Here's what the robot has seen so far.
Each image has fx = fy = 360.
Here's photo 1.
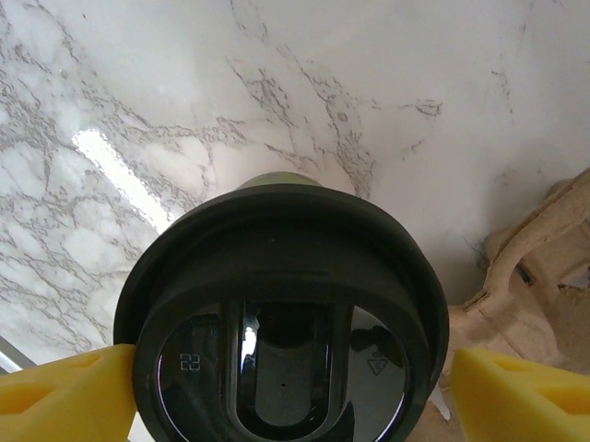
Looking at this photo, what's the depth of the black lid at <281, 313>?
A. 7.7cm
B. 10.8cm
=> A.
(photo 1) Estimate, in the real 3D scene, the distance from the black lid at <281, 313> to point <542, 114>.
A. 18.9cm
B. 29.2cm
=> A.
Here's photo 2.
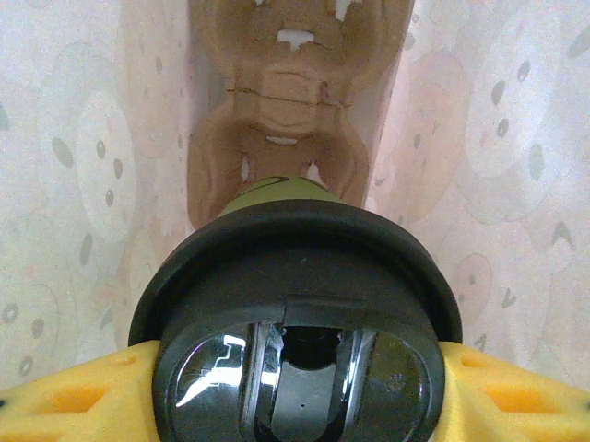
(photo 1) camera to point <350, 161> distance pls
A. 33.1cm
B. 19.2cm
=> B.
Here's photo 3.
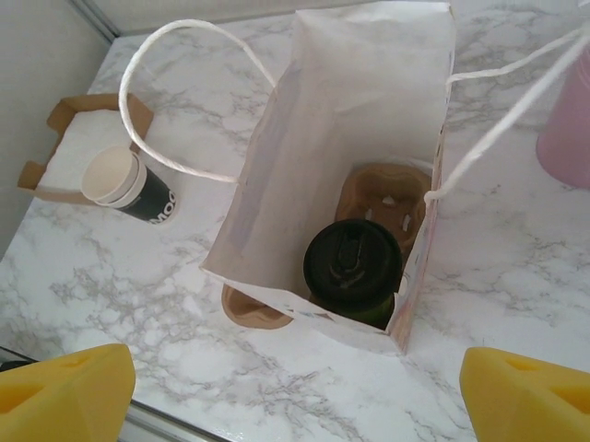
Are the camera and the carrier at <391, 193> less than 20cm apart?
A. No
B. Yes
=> A.
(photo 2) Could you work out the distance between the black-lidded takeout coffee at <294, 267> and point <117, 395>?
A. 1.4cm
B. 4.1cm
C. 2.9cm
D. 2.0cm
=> B.
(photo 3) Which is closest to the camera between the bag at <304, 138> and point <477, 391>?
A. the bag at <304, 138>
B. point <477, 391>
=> B.
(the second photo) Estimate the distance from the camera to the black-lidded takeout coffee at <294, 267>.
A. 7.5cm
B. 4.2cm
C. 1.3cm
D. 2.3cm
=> A.
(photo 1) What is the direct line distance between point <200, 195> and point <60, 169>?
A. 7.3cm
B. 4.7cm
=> A.
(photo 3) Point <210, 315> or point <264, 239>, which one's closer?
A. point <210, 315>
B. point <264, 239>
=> B.
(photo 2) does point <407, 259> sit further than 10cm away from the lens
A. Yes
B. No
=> B.
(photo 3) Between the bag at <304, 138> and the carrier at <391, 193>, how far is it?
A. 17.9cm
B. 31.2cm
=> A.
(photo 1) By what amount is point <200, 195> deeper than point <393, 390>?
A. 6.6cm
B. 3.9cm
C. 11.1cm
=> C.
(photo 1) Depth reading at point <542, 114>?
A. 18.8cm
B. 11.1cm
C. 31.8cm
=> A.
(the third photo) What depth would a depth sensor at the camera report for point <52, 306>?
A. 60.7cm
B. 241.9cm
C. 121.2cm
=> A.
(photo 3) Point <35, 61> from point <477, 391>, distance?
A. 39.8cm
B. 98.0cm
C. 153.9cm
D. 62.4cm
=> B.
